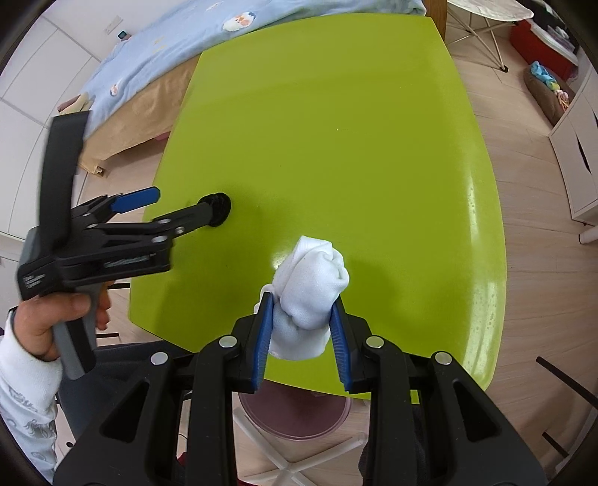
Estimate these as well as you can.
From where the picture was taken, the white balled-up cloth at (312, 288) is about 0.106 m away.
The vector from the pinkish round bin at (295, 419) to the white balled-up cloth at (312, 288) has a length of 0.442 m.
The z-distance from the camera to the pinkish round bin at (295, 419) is 0.378 m.
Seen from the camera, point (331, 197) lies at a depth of 0.203 m.
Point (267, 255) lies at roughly 0.208 m from the camera.
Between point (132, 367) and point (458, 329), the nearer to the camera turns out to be point (458, 329).
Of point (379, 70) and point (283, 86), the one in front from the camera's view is point (379, 70).
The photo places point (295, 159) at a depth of 0.223 m.
